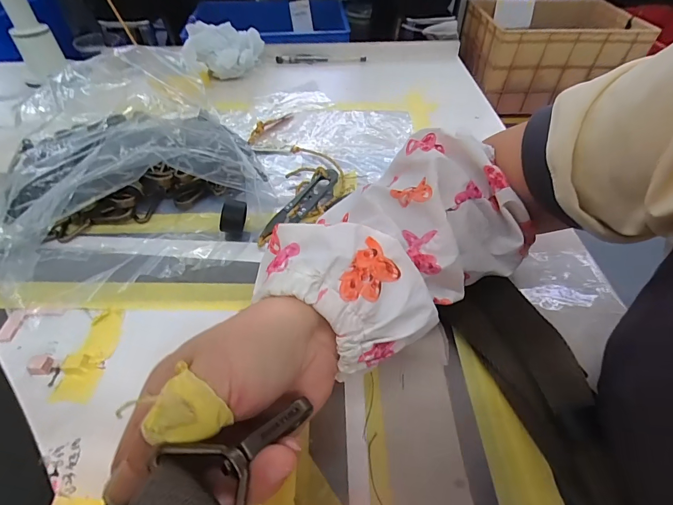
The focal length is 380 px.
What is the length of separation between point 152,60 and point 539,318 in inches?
19.19

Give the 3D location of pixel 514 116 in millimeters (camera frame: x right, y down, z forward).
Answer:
(1101, -842, 2331)

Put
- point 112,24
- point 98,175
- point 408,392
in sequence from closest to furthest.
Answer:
point 408,392
point 98,175
point 112,24

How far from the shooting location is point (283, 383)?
155 millimetres

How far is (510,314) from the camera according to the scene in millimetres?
255

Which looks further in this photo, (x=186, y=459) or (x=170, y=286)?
(x=170, y=286)

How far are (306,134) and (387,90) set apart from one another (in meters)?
0.275

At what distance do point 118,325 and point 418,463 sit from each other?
0.217 meters

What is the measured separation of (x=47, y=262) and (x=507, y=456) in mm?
357

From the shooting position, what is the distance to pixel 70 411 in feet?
0.738

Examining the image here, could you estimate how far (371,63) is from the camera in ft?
2.084

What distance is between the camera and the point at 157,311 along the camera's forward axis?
0.896 feet

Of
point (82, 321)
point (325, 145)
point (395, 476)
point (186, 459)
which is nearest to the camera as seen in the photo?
point (186, 459)

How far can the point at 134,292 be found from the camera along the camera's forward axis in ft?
0.927

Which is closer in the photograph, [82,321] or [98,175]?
[82,321]

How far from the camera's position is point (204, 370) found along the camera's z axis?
0.144 m

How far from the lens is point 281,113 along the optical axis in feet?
1.632

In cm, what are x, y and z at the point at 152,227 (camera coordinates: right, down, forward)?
(-16.4, -2.2, 33.6)

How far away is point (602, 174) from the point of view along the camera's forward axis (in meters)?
0.201

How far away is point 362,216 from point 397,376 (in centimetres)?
10.5

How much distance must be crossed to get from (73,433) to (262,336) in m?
0.150

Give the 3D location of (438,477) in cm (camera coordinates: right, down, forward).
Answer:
(5.5, 12.1, 20.2)

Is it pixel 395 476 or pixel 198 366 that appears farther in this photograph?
pixel 395 476
